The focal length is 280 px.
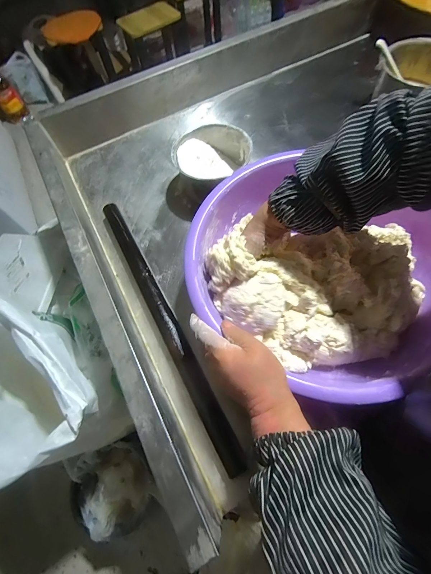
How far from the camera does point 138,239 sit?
1.801 feet

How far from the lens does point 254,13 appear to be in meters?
2.041

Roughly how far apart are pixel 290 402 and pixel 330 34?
95.0 cm

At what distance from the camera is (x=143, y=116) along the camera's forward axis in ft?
2.242

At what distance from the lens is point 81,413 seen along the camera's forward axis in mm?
445

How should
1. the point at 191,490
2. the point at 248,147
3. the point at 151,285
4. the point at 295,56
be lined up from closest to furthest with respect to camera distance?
the point at 191,490 → the point at 151,285 → the point at 248,147 → the point at 295,56

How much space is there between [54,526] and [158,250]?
1.074m

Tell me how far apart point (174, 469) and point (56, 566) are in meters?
1.068

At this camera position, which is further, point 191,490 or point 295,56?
point 295,56

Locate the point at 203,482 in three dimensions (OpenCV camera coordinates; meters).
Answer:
(-0.015, 0.258, 0.369)

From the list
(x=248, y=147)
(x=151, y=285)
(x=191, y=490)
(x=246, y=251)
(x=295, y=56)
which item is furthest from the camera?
(x=295, y=56)

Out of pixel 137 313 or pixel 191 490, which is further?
pixel 137 313

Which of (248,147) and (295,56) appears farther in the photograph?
(295,56)

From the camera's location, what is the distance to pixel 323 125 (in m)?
0.647

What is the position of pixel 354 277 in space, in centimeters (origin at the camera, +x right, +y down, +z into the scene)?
(18.9, -1.3, 38.2)

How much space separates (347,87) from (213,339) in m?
0.760

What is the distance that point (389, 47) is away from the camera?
0.614 metres

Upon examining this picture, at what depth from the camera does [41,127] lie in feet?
1.894

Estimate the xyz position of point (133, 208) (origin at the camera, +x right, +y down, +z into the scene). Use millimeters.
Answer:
(-171, -164, 584)

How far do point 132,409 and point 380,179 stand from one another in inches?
14.28

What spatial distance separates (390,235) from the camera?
0.424 meters

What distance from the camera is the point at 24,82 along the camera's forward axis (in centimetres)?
179.8

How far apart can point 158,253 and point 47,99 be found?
6.818 ft
